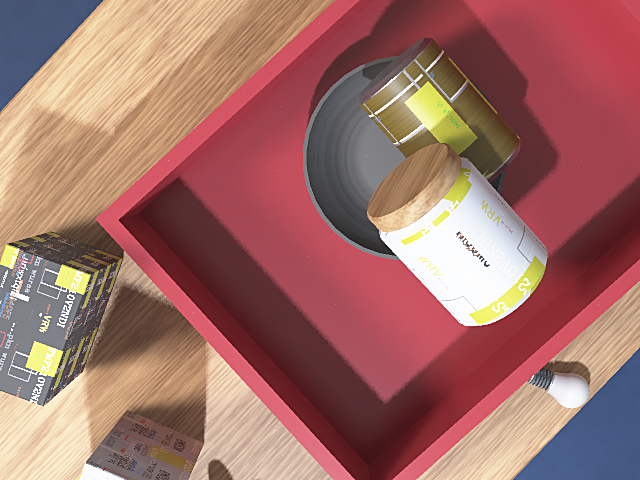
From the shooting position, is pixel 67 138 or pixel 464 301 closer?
pixel 464 301

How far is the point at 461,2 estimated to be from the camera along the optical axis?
121.3cm

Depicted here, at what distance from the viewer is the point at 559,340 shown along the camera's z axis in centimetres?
111.1

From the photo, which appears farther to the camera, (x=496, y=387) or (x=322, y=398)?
(x=322, y=398)

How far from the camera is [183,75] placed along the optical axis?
122.1 cm

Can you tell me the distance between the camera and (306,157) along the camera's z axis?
1182mm

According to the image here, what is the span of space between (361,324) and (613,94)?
274 millimetres

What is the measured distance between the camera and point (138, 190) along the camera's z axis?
1.107 metres

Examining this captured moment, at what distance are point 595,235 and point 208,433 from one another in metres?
0.352

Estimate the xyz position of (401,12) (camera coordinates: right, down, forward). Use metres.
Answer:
(0.065, -0.182, 1.214)

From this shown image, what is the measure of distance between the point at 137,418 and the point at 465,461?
0.269 meters

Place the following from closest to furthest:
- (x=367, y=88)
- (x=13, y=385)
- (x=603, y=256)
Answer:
(x=13, y=385)
(x=367, y=88)
(x=603, y=256)

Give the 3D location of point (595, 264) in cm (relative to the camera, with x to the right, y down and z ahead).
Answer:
(22.1, 2.0, 121.7)

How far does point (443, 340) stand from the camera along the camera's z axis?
1.229 m

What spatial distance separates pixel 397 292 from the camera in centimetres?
122.7

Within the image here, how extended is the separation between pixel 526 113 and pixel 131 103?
1.042 ft

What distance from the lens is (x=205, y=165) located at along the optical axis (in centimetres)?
122.2
